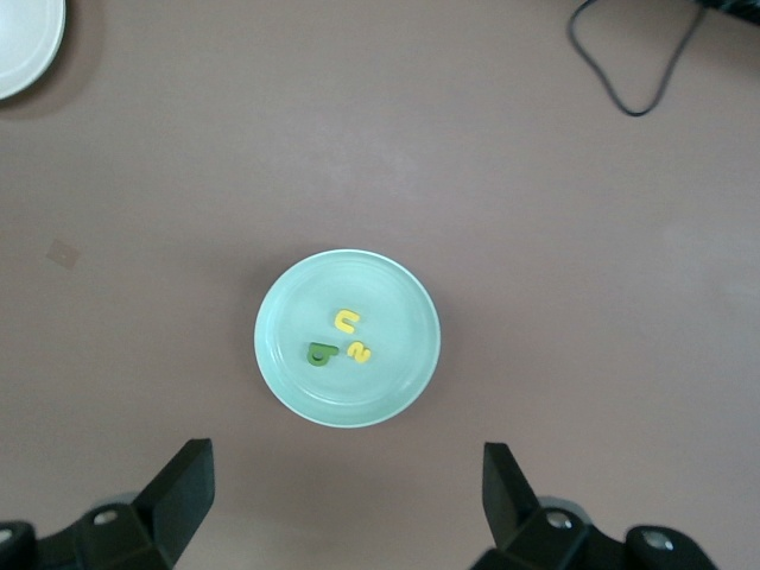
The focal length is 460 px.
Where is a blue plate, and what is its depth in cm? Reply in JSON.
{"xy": [347, 335], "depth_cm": 51.4}
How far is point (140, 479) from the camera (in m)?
0.534
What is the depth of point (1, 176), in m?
0.474
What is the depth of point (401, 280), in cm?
50.1
